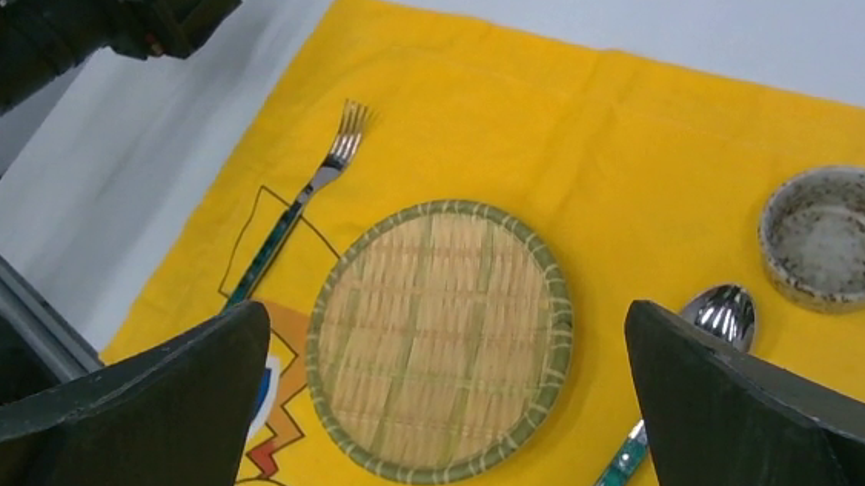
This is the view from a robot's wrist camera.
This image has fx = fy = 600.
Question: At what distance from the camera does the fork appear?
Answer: 486 millimeters.

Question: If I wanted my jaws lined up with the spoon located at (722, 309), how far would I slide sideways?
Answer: Right 140 millimeters.

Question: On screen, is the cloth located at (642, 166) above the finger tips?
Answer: Yes.

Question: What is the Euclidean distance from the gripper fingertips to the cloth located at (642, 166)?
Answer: 273 millimeters.

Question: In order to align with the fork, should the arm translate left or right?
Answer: Left.

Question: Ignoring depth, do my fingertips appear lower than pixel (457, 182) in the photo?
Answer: Yes.

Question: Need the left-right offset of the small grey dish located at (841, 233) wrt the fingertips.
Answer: Right 211 millimeters.

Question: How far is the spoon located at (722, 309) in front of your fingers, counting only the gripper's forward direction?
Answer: 89 millimeters.

